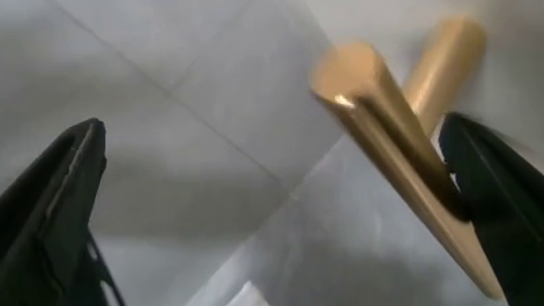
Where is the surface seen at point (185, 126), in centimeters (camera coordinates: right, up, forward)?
(-12.6, 3.9, 63.5)

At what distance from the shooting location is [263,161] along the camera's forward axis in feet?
2.569

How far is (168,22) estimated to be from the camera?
0.520 meters

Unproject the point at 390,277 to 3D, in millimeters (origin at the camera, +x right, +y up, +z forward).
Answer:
(198, -208, 762)

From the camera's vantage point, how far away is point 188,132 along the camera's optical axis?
2.122 ft

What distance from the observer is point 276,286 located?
0.862m

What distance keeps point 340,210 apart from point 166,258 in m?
0.343

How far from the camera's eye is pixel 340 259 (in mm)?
828

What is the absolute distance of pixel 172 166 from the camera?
682 mm

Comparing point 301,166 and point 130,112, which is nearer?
point 130,112

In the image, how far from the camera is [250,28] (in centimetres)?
57.1

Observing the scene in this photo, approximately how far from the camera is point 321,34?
2.022ft

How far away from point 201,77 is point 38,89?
20.3 cm

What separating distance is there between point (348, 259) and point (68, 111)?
544 mm

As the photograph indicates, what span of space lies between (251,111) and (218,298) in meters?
0.473

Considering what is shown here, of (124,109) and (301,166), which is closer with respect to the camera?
(124,109)

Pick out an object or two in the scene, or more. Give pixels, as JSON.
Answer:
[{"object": "brass handle", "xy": [405, 162]}]
